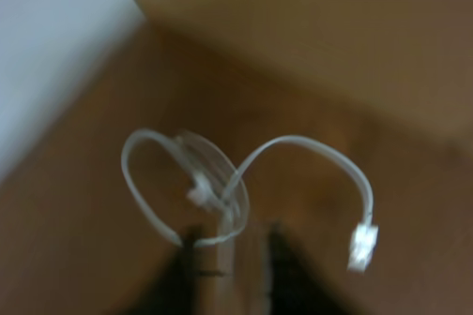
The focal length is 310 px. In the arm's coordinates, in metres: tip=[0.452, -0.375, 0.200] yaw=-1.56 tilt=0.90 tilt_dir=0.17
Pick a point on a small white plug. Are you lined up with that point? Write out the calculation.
Small white plug: pixel (364, 236)
Where the gripper would land if lowered vertically: (272, 281)
Gap right in the picture ≈ 0.086 m
Gap up in the picture ≈ 0.038 m
Picture right, in the arm's axes = (cos(yaw), sin(yaw)) = (cos(-1.56), sin(-1.56)) = (0.011, -1.000)
Picture up, in the arm's axes = (-sin(yaw), cos(yaw)) = (1.000, 0.011)
Move = gap right * picture right + gap up * picture up = 0.086 * (0.011, -1.000) + 0.038 * (1.000, 0.011) = (0.039, -0.086) m
Goal = tip + move = (0.452, -0.375) + (0.039, -0.086) = (0.491, -0.461) m
Length of the move = sqrt(0.039^2 + (-0.086)^2) = 0.094 m
Lined up (within 0.02 m)? 0.094 >= 0.02, so no
